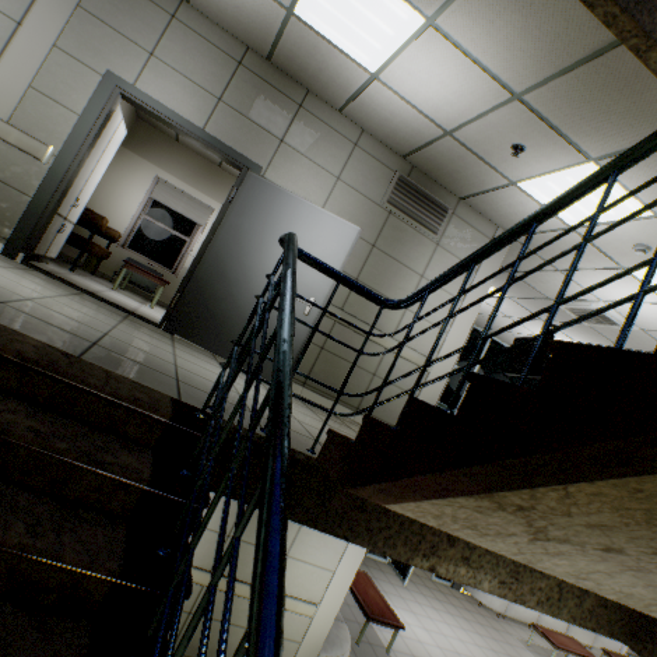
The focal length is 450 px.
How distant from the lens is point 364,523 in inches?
95.7

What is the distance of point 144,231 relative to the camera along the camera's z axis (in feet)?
30.9

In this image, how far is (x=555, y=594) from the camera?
9.71 feet

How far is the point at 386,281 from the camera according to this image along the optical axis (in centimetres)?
584

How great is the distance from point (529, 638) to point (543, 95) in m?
13.0

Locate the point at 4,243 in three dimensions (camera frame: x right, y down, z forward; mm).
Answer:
(-3257, -859, 4343)

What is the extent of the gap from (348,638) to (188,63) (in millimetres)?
7829

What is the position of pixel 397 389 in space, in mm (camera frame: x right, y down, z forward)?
(913, 795, 6050)

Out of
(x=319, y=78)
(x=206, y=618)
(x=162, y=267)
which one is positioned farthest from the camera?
(x=162, y=267)

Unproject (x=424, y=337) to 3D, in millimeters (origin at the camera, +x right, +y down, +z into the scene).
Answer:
(1285, 106, 6118)

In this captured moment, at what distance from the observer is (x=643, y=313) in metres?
6.88

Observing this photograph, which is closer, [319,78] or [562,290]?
[562,290]

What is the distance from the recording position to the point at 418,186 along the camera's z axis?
19.2ft

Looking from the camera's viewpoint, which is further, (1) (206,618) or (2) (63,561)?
(2) (63,561)

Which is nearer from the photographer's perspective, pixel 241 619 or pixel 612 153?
pixel 612 153

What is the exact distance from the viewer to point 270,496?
967 mm

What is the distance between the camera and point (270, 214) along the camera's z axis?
5.01m

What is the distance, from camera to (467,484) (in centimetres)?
166

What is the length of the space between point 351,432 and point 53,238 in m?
4.29

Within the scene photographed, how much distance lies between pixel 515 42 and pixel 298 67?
96.0 inches

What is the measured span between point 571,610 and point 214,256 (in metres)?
4.31

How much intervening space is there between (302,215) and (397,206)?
142 cm

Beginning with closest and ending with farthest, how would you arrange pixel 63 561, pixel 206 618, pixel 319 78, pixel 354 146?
pixel 206 618, pixel 63 561, pixel 319 78, pixel 354 146
